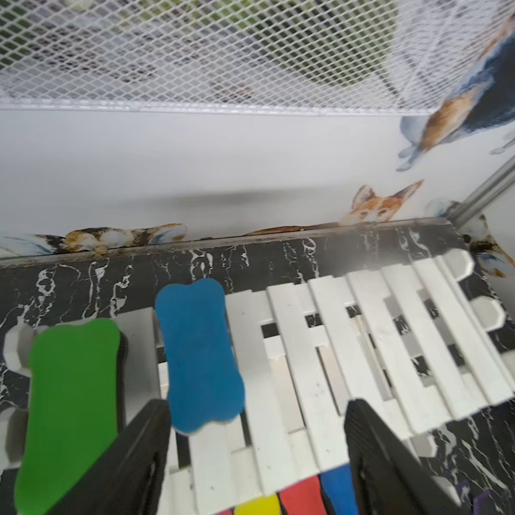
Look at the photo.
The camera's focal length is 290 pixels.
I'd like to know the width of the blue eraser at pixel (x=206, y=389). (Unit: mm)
About 32 mm.
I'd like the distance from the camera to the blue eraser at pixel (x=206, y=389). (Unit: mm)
About 136 mm.
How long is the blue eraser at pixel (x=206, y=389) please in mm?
About 68 mm.
